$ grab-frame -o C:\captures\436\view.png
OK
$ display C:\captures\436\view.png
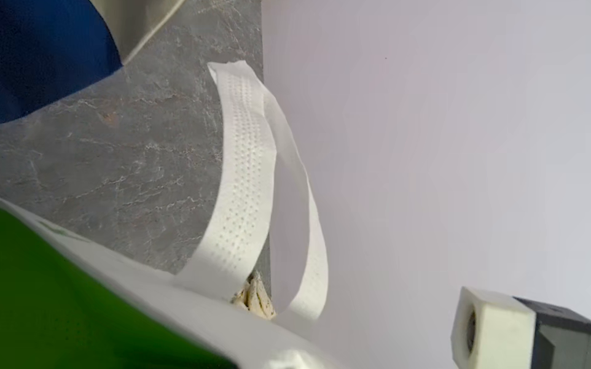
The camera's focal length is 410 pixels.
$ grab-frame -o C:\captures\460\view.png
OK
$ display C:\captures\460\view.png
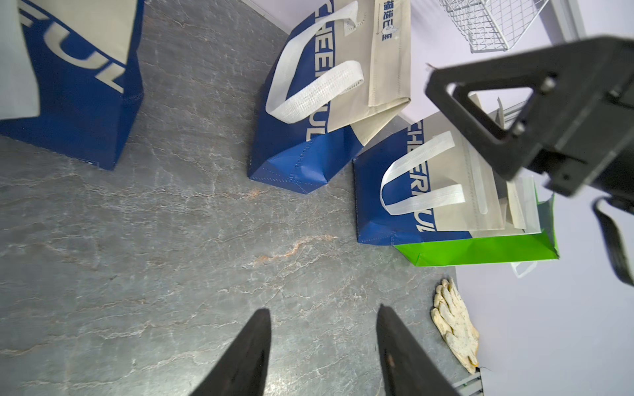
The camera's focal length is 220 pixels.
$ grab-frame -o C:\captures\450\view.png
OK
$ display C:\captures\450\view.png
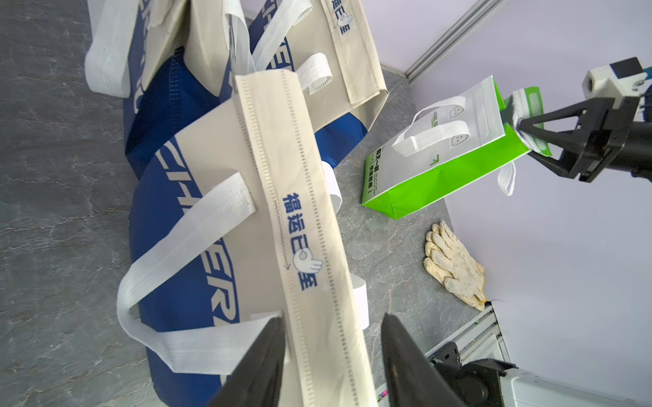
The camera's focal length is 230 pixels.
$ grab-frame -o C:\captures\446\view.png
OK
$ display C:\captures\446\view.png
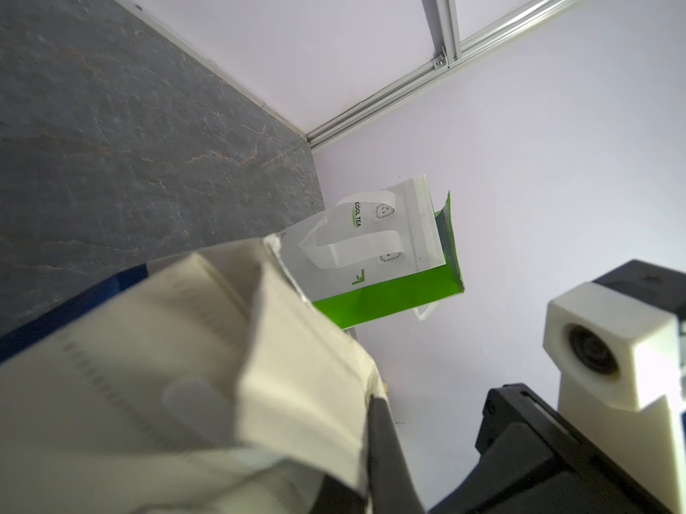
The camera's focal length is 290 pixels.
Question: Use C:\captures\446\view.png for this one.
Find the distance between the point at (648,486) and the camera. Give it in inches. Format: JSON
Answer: {"estimate_in": 3.4}

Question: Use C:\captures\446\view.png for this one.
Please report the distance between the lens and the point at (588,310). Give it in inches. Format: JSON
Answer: {"estimate_in": 3.4}

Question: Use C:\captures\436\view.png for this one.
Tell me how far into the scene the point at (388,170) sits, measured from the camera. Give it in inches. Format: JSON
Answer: {"estimate_in": 25.5}

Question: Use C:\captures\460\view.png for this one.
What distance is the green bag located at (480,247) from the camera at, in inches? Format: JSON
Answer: {"estimate_in": 17.0}

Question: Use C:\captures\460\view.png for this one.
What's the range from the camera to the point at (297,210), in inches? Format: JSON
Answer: {"estimate_in": 16.2}

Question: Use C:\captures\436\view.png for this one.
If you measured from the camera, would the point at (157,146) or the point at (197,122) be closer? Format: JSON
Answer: {"estimate": "point at (157,146)"}

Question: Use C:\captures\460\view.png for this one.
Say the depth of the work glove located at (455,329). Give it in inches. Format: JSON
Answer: {"estimate_in": 24.0}

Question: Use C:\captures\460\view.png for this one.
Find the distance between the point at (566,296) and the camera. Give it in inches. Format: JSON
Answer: {"estimate_in": 22.2}

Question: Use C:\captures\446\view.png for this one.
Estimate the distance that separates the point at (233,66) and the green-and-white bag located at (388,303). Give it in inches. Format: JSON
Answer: {"estimate_in": 19.4}

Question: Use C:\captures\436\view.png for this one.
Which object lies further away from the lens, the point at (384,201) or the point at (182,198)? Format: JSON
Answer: {"estimate": "point at (384,201)"}

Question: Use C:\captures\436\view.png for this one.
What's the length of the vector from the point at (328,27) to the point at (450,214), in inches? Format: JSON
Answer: {"estimate_in": 13.5}

